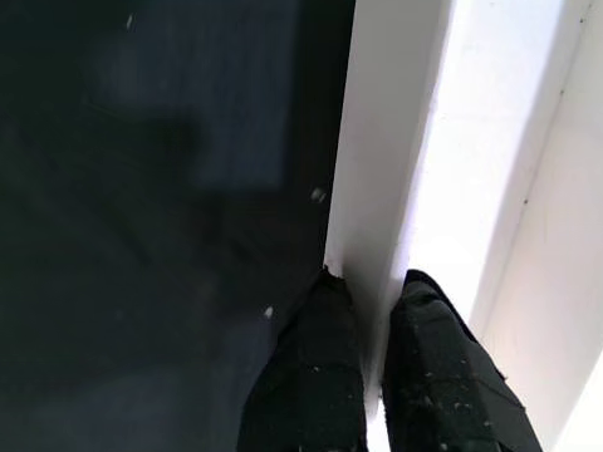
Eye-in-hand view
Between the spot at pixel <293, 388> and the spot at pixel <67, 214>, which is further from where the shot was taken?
The more distant is the spot at pixel <67, 214>.

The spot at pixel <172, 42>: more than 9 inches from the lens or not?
no

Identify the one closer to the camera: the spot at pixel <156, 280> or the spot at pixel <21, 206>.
Looks like the spot at pixel <21, 206>.

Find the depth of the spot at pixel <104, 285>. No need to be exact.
Depth: 6 inches.

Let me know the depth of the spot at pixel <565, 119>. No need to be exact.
Around 7 inches.

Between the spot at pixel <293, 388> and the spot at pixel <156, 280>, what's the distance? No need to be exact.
roughly 4 inches

